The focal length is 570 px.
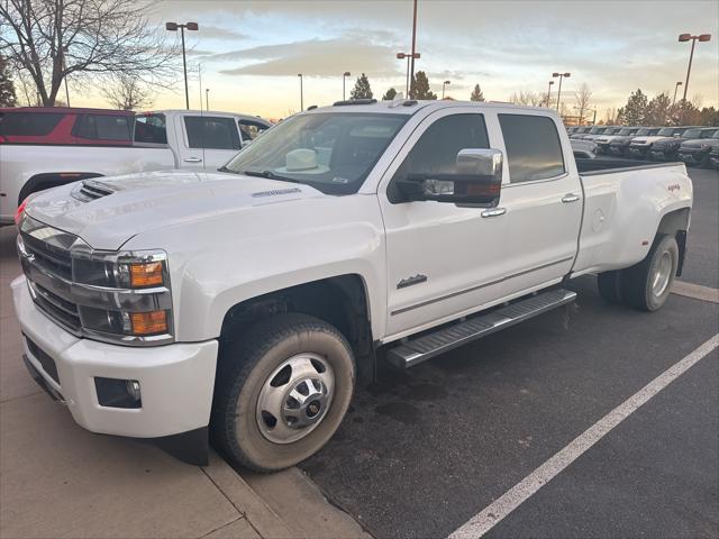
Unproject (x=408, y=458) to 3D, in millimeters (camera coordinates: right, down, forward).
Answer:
(280, 1083, 3252)

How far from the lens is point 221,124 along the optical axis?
9.27 meters

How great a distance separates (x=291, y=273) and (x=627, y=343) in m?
3.67

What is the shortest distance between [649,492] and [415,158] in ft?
7.40

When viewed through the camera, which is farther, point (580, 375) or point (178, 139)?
point (178, 139)

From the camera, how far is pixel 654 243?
18.8 feet

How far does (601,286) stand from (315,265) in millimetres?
4324

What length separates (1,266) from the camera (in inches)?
274

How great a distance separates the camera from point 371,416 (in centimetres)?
375

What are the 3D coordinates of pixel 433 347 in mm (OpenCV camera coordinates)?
(462, 490, 3564)

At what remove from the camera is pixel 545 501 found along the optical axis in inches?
114

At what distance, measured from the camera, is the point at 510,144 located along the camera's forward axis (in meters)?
4.18

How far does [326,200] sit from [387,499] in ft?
5.16

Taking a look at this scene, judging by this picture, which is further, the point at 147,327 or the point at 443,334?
the point at 443,334

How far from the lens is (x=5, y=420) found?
11.0ft

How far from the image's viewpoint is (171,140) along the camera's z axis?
8742 millimetres

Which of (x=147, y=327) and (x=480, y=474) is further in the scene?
(x=480, y=474)

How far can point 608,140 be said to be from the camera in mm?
33250

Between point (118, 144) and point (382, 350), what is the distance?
6389 millimetres

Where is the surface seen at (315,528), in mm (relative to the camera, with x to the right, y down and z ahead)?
(-206, 1201, 2635)

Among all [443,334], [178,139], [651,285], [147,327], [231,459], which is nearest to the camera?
[147,327]

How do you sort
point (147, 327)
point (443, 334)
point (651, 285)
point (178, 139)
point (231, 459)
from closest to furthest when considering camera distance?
point (147, 327)
point (231, 459)
point (443, 334)
point (651, 285)
point (178, 139)

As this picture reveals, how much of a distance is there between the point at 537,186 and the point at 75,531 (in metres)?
3.63
